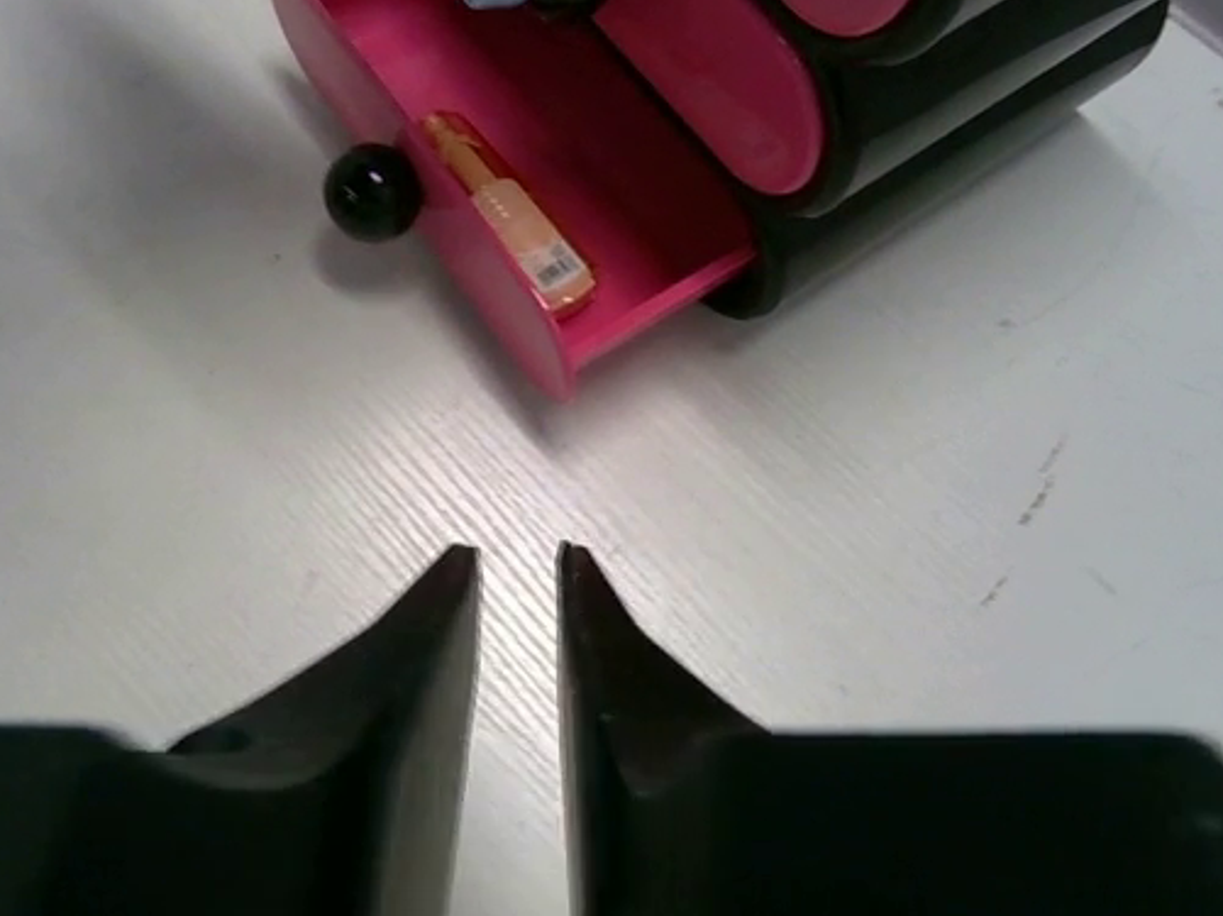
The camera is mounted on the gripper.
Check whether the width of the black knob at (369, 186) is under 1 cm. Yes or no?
no
